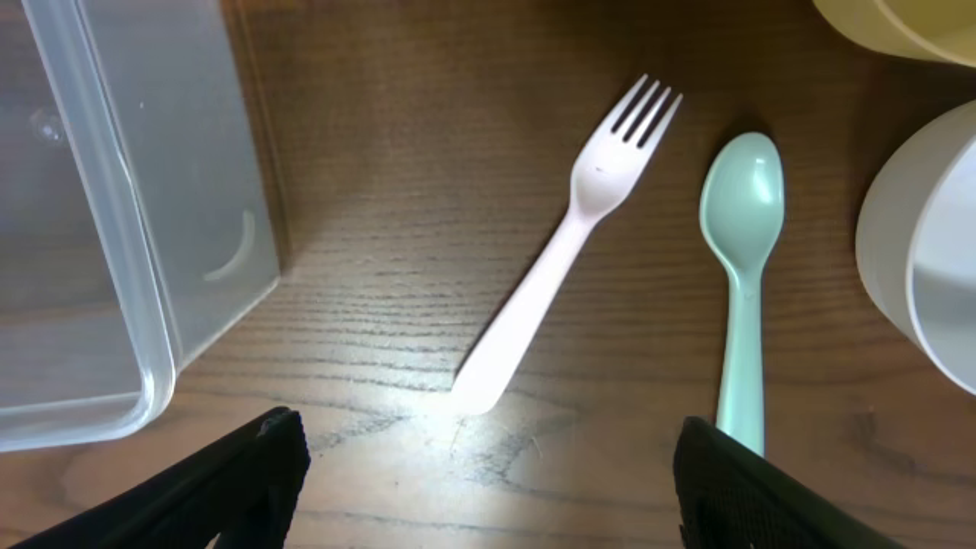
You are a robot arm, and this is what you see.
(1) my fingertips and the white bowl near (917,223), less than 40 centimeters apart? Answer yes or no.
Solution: Yes
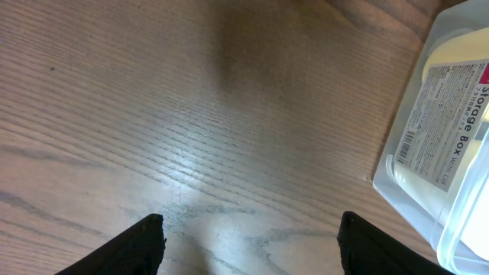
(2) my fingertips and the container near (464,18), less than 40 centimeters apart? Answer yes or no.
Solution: Yes
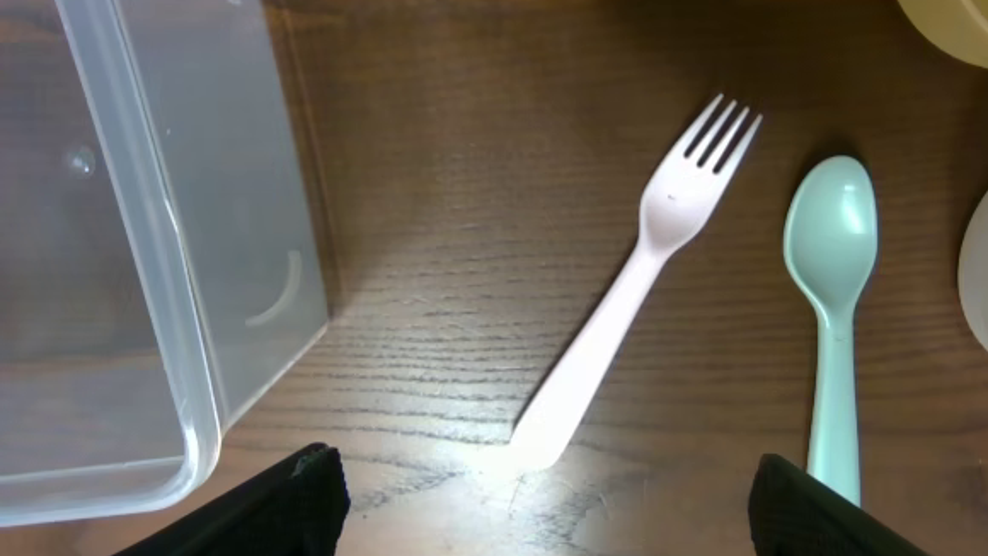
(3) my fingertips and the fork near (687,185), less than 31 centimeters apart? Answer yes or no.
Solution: Yes
